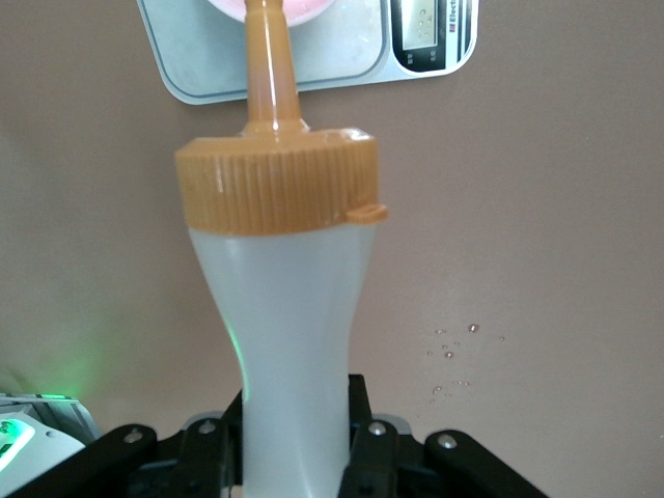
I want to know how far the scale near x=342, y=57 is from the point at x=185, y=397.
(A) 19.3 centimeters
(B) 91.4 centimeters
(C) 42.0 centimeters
C
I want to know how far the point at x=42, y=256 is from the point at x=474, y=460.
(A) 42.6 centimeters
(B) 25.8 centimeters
A
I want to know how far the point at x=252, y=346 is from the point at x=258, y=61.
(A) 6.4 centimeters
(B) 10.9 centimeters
A
